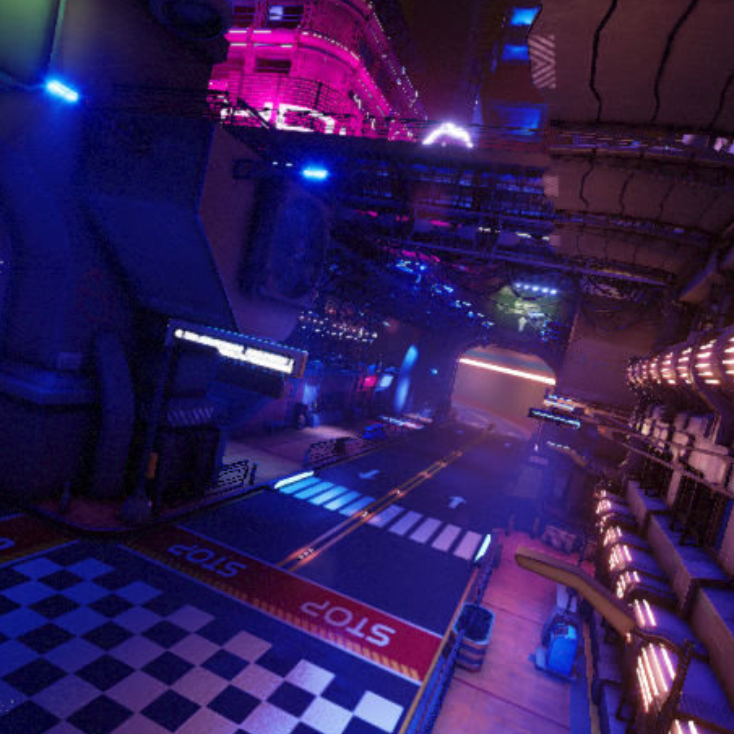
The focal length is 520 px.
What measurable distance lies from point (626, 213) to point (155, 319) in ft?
55.6

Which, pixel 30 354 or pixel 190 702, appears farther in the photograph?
pixel 30 354

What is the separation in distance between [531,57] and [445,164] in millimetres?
23071

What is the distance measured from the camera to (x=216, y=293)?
716 inches

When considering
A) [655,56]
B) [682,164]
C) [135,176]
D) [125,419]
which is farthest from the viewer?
[125,419]

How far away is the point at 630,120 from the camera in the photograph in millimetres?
8747

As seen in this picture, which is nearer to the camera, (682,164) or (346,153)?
(682,164)

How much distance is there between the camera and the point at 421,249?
104ft

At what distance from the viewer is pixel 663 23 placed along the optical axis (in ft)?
20.9

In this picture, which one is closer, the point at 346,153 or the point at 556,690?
the point at 556,690

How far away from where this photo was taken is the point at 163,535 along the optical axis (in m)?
18.1

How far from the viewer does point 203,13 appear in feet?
58.0

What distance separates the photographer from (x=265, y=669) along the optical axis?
1238 cm

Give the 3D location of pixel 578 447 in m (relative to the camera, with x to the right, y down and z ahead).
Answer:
(23.59, 9.02, 57.21)

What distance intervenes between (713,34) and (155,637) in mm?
15582

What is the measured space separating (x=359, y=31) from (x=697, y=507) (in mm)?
49929

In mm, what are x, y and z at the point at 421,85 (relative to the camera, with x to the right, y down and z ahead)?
(7868, -40367, 75537)

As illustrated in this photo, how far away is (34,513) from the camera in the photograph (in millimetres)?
17556

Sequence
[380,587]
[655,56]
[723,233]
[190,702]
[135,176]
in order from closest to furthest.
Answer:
[655,56], [190,702], [723,233], [135,176], [380,587]

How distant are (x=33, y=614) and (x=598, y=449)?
1222 inches

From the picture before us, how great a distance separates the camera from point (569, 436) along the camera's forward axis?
57.6m

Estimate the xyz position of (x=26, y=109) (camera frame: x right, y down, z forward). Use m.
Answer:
(-9.98, -7.53, 15.61)

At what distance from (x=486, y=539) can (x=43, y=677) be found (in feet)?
62.4
